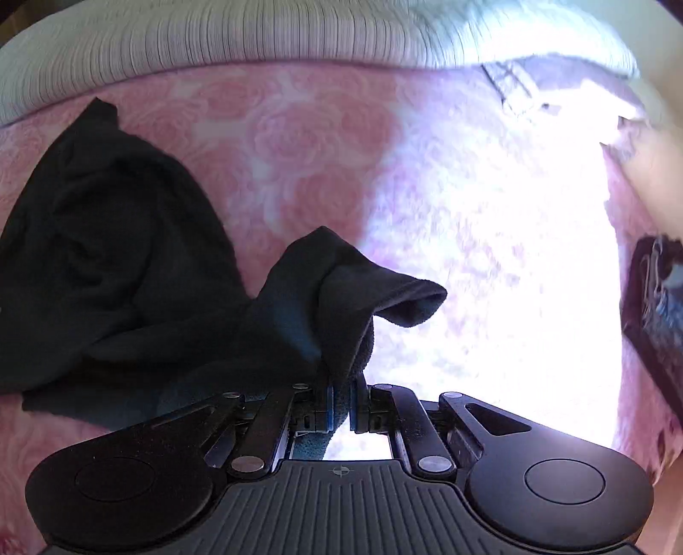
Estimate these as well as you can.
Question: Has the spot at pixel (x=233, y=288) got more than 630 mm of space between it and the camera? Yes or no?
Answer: no

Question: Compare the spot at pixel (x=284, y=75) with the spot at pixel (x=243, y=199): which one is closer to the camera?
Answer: spot at pixel (x=243, y=199)

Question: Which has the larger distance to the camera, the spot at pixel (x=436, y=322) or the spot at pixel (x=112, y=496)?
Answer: spot at pixel (x=436, y=322)

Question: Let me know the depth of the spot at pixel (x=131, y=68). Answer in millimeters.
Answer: 352

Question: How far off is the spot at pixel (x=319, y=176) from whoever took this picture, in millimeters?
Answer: 350

